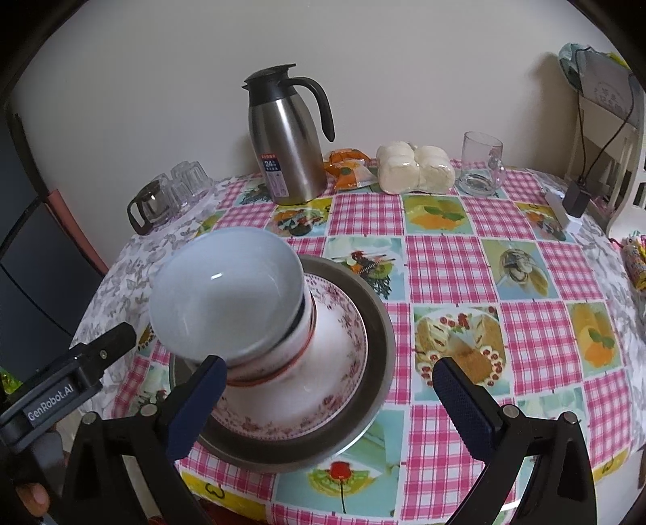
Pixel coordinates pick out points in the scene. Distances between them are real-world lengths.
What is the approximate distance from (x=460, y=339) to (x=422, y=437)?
11.9 cm

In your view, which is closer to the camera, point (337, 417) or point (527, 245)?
point (337, 417)

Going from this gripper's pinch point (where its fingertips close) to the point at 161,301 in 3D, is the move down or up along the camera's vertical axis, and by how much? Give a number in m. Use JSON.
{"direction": "up", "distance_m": 0.025}

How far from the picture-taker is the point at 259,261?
0.640ft

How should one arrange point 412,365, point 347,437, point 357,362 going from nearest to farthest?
point 347,437
point 357,362
point 412,365

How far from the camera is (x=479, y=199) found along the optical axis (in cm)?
40.2

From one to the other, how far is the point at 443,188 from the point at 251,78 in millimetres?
400

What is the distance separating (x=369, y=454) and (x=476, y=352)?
0.526 ft

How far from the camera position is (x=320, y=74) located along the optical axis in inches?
16.48

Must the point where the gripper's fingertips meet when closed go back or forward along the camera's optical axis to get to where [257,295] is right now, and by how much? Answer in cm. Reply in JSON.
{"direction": "forward", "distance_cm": 6.3}

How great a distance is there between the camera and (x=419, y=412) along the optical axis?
0.214m

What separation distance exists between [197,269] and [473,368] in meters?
0.290

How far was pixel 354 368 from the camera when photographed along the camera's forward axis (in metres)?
0.214

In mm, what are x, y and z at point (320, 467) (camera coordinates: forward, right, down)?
(193, -6, 176)

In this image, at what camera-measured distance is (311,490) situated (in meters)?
0.177

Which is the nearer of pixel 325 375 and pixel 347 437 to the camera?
pixel 347 437

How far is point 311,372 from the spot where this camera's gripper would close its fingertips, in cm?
11.3

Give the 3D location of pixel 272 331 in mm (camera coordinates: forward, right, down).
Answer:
(140, -32, 27)

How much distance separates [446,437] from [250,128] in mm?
545

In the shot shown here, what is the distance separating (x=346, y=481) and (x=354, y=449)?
0.113 ft

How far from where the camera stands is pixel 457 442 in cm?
18.4

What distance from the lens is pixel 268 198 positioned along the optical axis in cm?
51.9

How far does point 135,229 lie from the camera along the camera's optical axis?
0.507 metres

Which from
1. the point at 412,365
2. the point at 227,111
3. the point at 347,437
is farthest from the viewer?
the point at 227,111

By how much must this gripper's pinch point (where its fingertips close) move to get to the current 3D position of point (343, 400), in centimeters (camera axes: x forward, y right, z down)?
(6.2, 1.2, 5.9)

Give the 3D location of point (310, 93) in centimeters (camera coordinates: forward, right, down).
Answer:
(45.8, -4.1, -45.4)

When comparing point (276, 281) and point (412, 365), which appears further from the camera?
point (412, 365)
